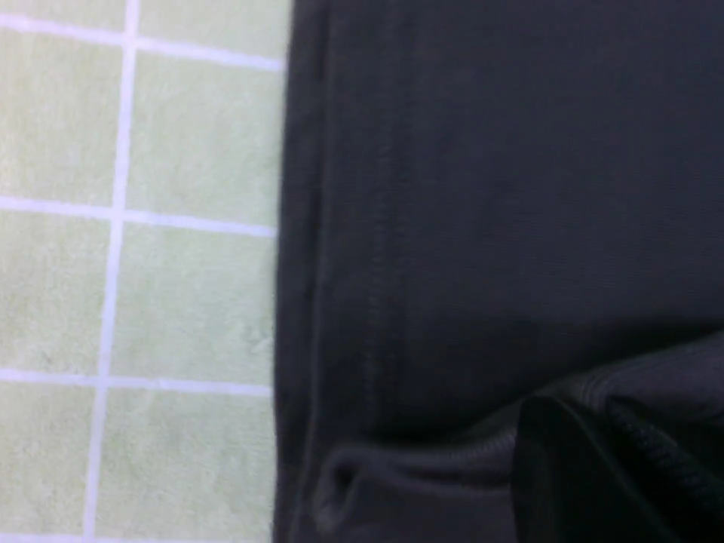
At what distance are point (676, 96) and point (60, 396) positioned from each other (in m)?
0.171

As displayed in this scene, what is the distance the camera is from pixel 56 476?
0.155m

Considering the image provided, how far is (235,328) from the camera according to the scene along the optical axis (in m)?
0.164

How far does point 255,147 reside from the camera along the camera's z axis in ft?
0.532

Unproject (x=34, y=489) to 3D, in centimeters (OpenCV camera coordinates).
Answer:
(-7.6, 5.1, 15.4)

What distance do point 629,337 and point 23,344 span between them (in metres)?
0.149

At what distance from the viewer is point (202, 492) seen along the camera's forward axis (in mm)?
164

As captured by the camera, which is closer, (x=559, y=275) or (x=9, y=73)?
(x=9, y=73)

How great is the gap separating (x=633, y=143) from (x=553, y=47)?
3.2 centimetres

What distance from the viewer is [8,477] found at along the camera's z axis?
0.501 ft

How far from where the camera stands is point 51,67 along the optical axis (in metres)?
0.150

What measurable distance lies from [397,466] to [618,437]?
0.237 ft

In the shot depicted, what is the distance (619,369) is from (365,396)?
6.2 centimetres

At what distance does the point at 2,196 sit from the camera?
149 mm

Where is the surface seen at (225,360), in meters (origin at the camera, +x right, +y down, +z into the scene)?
(-0.033, 0.022, 0.164)

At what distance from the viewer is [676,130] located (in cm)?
18.3

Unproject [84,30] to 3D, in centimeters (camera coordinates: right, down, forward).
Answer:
(-6.3, -5.4, 15.1)

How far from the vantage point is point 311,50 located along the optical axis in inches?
6.41

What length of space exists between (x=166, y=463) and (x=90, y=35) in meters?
0.101
